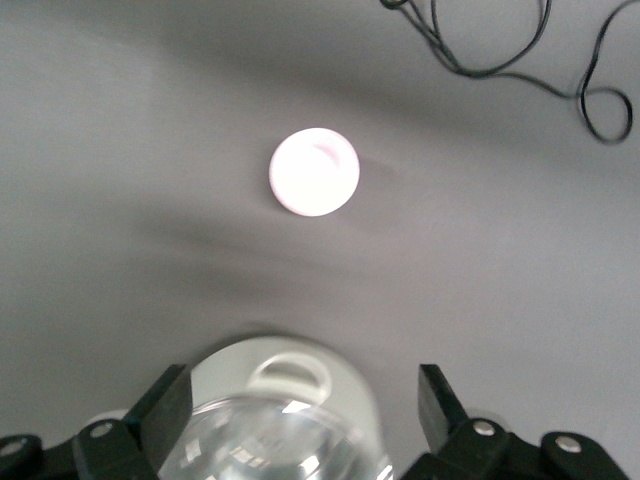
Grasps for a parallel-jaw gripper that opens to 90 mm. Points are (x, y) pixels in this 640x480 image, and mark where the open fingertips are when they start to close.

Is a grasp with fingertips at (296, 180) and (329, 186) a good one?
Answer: No

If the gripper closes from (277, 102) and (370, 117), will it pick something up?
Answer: No

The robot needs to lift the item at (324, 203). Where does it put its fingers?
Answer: [[269, 176], [360, 166]]

